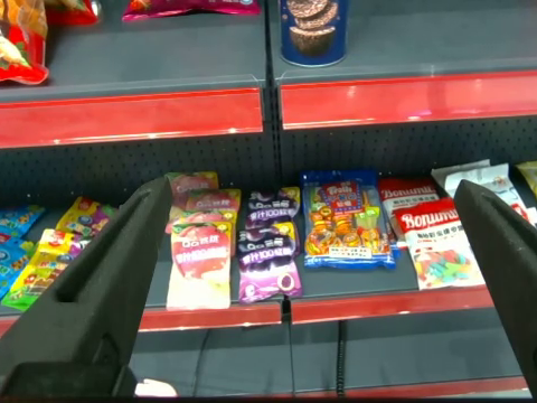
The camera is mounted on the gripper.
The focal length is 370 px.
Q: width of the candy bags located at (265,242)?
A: ~0.101 m
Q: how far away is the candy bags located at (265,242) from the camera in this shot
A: ~0.731 m
